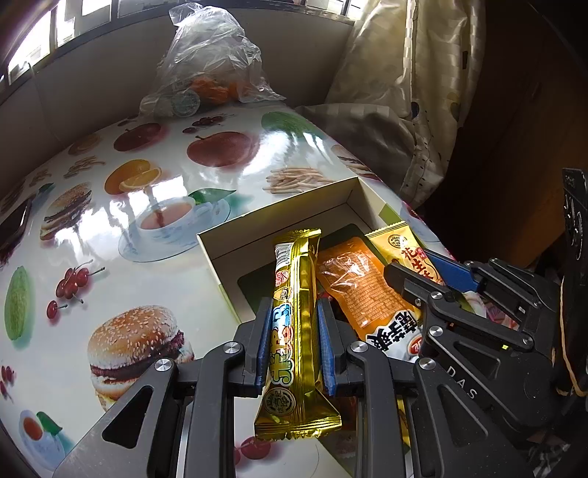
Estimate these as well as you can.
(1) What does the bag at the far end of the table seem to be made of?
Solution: It seems to be made of thin, clear plastic.
(2) camera to the gold-wrapped snack bar at <297, 265> distance pls
I need it in centimeters. Use a full sentence.
Solution: The gold-wrapped snack bar at <297, 265> lies at roughly 12.2 centimetres from the camera.
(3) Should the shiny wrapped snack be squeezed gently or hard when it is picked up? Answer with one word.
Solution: Gently
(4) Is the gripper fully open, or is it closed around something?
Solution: The gripper is closed around a shiny gold snack packet.
(5) depth of the open cardboard box at <272, 217>
I need it in centimeters. Use a full sentence.
Solution: The open cardboard box at <272, 217> lies at roughly 16.8 centimetres from the camera.
